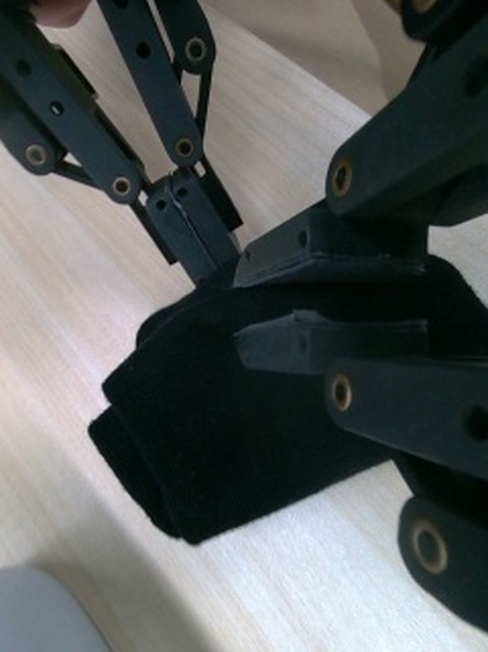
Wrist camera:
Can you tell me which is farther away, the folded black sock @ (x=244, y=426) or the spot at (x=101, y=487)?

spot at (x=101, y=487)

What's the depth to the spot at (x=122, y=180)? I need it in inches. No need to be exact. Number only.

5

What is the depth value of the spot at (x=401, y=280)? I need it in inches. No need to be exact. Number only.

3

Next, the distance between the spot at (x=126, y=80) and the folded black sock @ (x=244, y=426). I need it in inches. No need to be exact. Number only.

7

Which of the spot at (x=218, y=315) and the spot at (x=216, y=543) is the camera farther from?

spot at (x=216, y=543)

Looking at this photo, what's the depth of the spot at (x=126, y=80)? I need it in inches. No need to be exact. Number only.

8

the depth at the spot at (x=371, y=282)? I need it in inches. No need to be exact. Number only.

3

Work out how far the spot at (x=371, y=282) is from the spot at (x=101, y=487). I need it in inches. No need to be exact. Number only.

5

